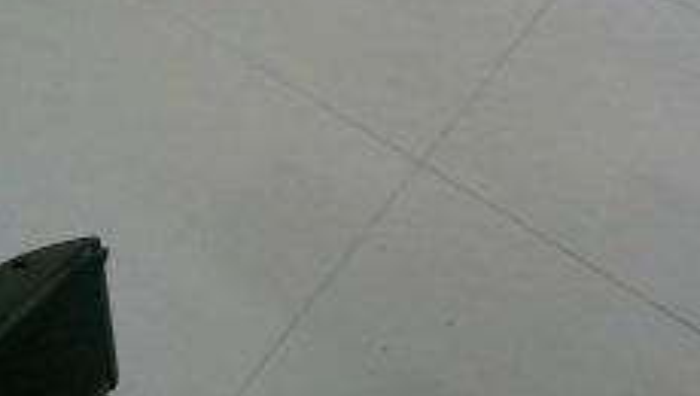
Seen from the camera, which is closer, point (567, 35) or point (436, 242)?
point (436, 242)

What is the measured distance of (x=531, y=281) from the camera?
0.588ft

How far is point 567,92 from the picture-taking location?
0.664 ft

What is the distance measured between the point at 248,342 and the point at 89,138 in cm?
9.2

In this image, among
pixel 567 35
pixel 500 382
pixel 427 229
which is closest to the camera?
pixel 500 382

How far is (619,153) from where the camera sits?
0.627 feet

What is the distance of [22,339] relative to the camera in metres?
0.07

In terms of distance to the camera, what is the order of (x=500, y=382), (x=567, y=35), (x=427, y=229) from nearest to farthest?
(x=500, y=382), (x=427, y=229), (x=567, y=35)

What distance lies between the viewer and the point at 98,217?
0.21m

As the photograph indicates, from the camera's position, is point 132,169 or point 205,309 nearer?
point 205,309

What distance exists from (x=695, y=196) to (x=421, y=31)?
99 millimetres

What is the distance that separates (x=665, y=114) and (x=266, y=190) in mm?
122

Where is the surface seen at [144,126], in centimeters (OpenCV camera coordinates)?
(-6.7, -2.3, 22.2)

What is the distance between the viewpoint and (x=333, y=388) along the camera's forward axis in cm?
17.6

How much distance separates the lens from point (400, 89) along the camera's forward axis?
21.2 cm

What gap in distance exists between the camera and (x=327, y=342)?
18.1 cm

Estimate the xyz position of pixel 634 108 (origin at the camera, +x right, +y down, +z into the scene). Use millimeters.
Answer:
(86, -27, 197)

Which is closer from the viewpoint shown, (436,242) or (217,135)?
(436,242)

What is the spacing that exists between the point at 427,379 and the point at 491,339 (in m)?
0.02

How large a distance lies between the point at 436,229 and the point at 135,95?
11.3 cm

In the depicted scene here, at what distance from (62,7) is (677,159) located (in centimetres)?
21.8

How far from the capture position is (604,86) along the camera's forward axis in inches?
7.92

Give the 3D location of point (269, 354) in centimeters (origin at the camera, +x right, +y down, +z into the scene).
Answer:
(-2.2, 4.4, 18.2)
